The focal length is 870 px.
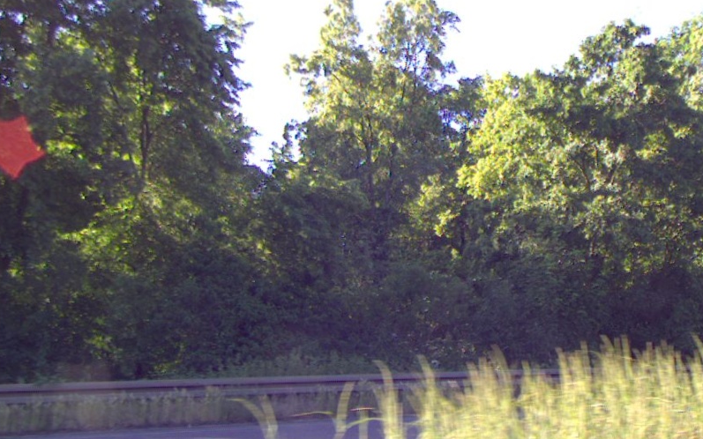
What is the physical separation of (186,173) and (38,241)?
3.50 m

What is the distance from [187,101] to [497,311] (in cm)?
854

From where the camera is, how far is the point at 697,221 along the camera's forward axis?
23202 mm

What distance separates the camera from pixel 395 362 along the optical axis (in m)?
17.1

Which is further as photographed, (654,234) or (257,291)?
(654,234)

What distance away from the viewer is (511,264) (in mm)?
21990

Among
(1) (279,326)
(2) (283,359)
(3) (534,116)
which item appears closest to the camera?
(2) (283,359)

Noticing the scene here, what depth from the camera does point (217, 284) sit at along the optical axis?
63.0 ft

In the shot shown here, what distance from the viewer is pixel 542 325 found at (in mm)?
21095

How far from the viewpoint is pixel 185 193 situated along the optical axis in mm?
19956

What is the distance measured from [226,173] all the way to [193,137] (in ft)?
3.61

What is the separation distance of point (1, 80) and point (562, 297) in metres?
12.9

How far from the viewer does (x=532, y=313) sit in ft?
70.0

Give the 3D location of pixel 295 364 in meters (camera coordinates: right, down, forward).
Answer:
(-1.09, 2.72, 16.68)

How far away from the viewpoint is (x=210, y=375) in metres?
15.2

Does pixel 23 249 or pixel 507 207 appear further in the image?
pixel 507 207

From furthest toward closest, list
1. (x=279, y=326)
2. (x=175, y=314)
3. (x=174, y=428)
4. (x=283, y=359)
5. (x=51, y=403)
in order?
(x=279, y=326) > (x=175, y=314) > (x=283, y=359) > (x=51, y=403) > (x=174, y=428)

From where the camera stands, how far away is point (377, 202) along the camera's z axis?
35106 millimetres

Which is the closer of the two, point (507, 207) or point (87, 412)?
point (87, 412)

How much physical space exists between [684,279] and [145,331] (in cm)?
1490

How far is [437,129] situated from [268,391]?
115ft

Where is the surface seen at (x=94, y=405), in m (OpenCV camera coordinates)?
(-4.17, 2.93, 14.08)

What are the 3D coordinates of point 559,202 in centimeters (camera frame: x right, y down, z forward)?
(534, -41, 2224)
